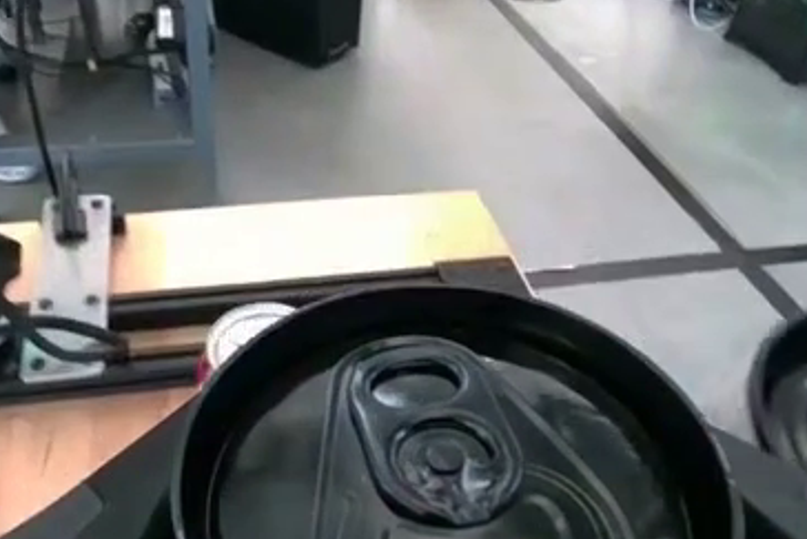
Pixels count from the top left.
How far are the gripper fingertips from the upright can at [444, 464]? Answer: about 1 in
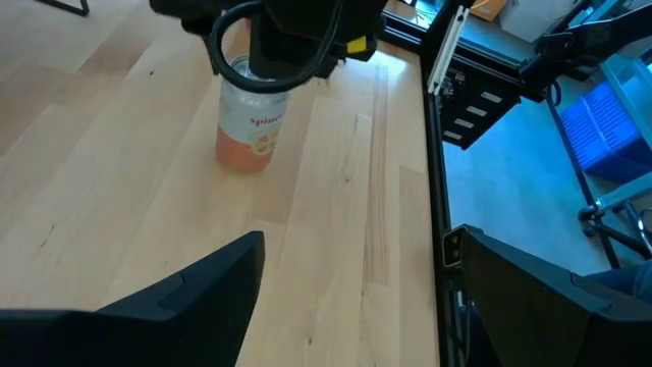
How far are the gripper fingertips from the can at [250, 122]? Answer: about 9 in
